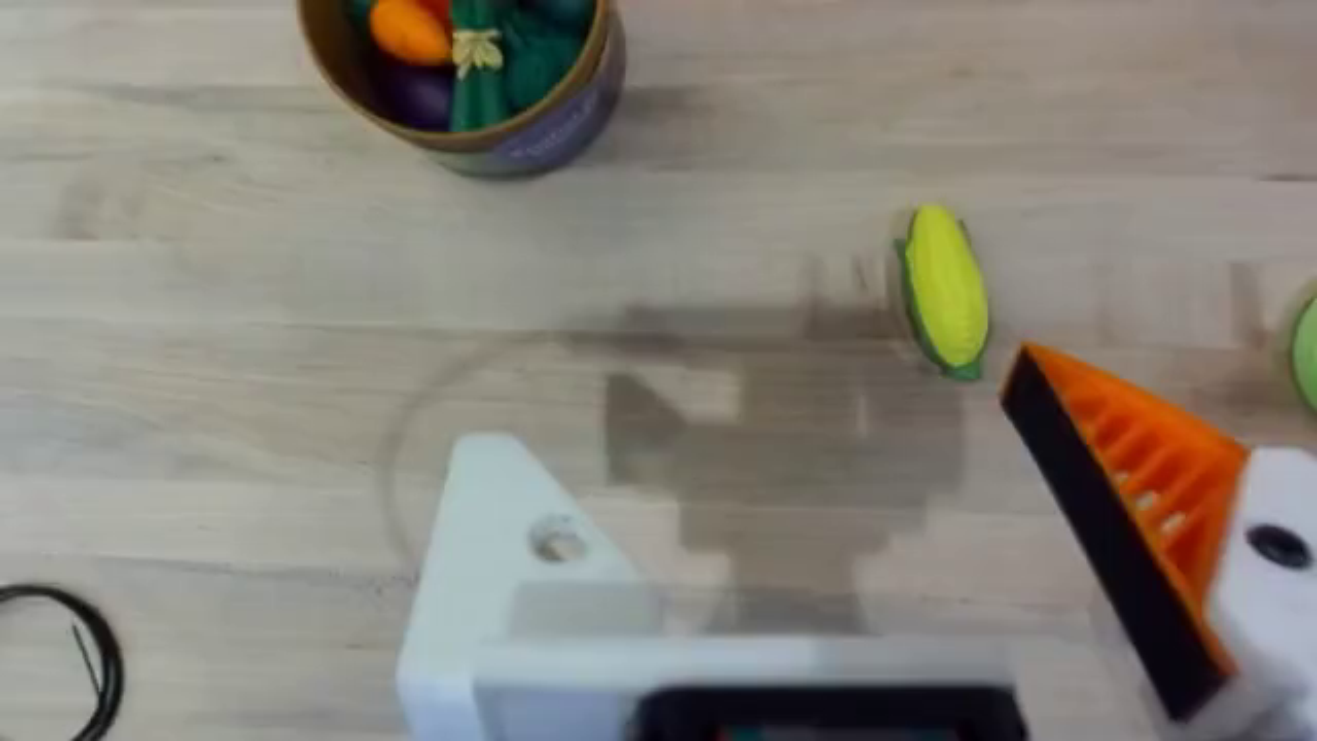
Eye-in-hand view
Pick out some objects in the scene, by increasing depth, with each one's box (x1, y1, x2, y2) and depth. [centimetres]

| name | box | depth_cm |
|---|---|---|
| green toy vegetable | [451, 0, 512, 132] | 34.9 |
| green toy vegetable | [502, 10, 582, 111] | 36.0 |
| round cardboard container | [298, 0, 626, 177] | 36.6 |
| green toy vegetable | [895, 206, 990, 381] | 37.2 |
| green round object | [1292, 301, 1317, 412] | 39.8 |

